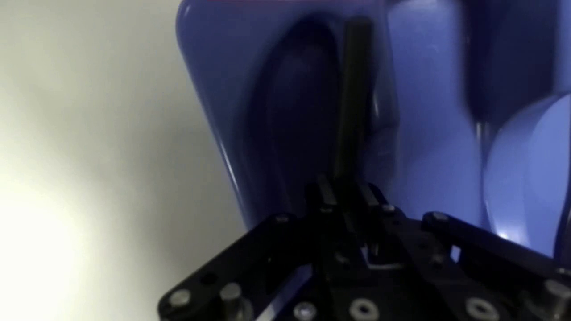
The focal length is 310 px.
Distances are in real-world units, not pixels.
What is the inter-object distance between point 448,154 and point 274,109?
3.89 inches

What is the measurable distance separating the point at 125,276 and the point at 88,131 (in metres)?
0.11

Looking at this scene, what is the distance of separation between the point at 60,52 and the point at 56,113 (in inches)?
1.38

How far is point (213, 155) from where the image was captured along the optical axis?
180 mm

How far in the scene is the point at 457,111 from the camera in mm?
158

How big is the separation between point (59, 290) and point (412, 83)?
278 mm

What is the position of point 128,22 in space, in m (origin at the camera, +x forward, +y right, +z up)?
(0.156, -0.078, 0.070)

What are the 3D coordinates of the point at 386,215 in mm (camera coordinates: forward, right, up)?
(121, 42, -22)

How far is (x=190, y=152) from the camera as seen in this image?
0.18m

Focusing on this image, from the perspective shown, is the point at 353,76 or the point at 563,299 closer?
the point at 563,299

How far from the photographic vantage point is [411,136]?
165 millimetres

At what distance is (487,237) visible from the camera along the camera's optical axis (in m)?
0.11

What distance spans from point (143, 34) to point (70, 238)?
5.85 inches

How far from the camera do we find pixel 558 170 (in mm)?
168

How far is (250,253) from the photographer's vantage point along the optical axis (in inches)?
4.06

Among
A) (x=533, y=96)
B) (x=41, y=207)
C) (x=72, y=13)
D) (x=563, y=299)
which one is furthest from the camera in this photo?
(x=41, y=207)

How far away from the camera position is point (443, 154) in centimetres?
16.8

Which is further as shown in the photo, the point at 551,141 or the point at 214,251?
the point at 214,251

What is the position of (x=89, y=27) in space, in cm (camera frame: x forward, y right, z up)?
(15.8, -9.9, 6.9)

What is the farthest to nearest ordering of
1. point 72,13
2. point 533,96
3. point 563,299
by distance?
1. point 72,13
2. point 533,96
3. point 563,299

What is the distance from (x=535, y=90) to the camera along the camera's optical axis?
0.12 metres

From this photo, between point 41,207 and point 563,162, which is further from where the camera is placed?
point 41,207

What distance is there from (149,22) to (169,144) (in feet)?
0.21
